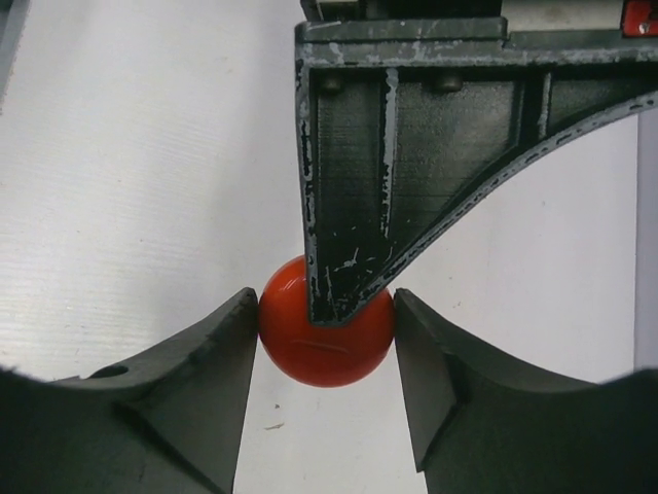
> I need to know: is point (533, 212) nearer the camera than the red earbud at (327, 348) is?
No
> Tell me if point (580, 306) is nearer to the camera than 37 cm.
No
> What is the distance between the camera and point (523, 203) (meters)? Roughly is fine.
0.46 m
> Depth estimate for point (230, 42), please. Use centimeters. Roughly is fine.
34 cm
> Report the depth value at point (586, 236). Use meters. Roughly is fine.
0.50 m
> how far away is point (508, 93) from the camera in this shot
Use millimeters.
99 mm
